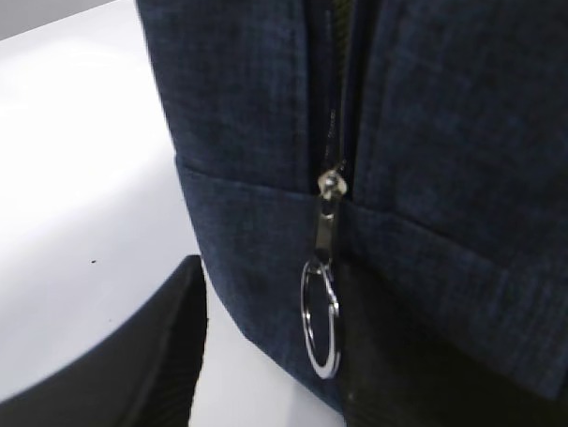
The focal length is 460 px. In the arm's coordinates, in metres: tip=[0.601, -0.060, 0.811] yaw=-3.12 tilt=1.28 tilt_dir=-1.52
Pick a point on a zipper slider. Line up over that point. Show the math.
Zipper slider: pixel (329, 182)
Where the gripper would land: (287, 400)
Error right in the image ≈ 0.018 m
Error up in the image ≈ 0.002 m
Image right, in the arm's axes = (cos(yaw), sin(yaw)) = (cos(-3.12), sin(-3.12)) = (-1.000, -0.022)
Image up, in the arm's axes = (-sin(yaw), cos(yaw)) = (0.022, -1.000)
Move = error right · image right + error up · image up = 0.018 · (-1.000, -0.022) + 0.002 · (0.022, -1.000) = (-0.018, -0.002) m
New position = tip + move = (0.601, -0.060) + (-0.018, -0.002) = (0.583, -0.062) m
Distance to move = √((-0.018)² + (-0.002)²) = 0.018 m
Already lined up (within 0.02 m)? 0.018 < 0.02, so yes
